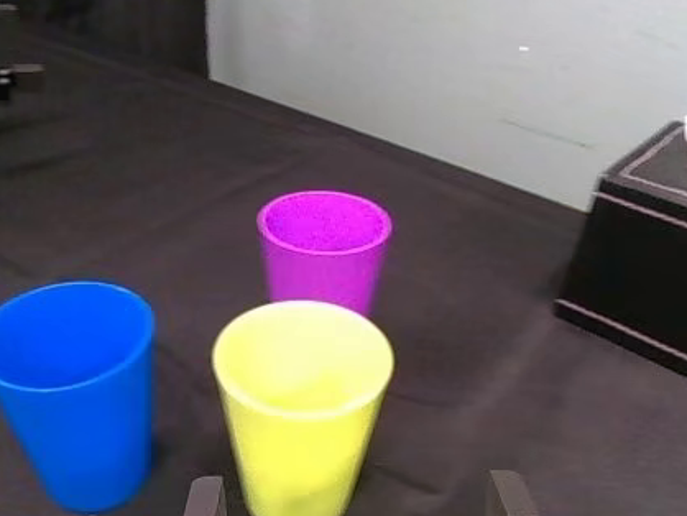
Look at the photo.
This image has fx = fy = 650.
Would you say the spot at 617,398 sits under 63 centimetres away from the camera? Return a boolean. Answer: True
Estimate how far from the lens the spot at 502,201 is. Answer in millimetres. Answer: About 532 millimetres.
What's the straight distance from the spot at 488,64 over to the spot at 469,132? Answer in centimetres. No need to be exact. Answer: About 9 centimetres.
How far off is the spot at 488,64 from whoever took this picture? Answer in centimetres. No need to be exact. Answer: About 81 centimetres.
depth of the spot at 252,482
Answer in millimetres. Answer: About 244 millimetres.
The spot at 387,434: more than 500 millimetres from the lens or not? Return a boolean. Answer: False
